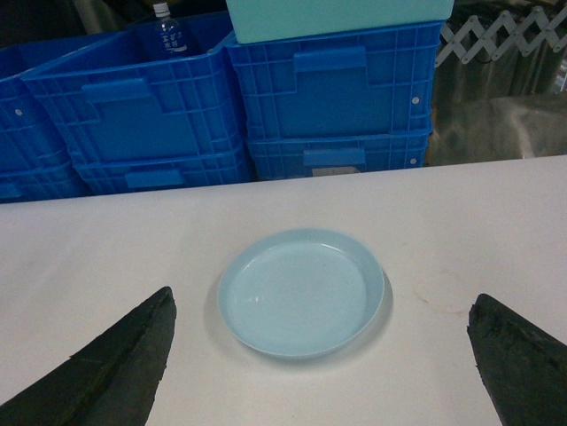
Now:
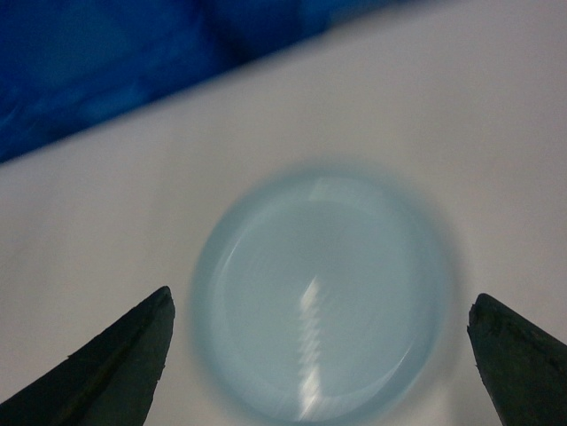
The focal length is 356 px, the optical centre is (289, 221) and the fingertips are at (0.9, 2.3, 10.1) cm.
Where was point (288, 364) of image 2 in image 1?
[282, 331]
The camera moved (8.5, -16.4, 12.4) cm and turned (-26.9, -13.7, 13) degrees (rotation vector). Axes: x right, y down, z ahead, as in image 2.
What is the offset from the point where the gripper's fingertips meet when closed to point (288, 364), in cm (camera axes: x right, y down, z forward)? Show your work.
Same point in image 1: (282, 331)
Lens distortion: small
With the camera's turn undone = (282, 331) rotated by (26.9, 13.7, -13) degrees = (374, 150)
Shift in y = 150 − 364 = -214 px
Pixels from centre = 150 − 221 = -71 px
Depth = (focal length × move down − pixels from centre × move ahead) / shift = (356 × (-16.4) − (-71) × 12.4) / (-214) = (-5838.4 − (-880.4)) / (-214) = -4958 / (-214) = 23.2 cm
Right of the camera = (x − centre x) × depth / focal length = (288 − 289) × 23.2 / 356 = -0.1 cm
Down from the camera = (y − centre y) × depth / focal length = (364 − 221) × 23.2 / 356 = 9.3 cm
From the fingertips = (right, down, depth) − fingertips = (-0.1, 9.3, 23.2) − (0.9, 2.3, 10.1) = (-1.0, 7.0, 13.1) cm
Would closing now pinch that exact spot? no
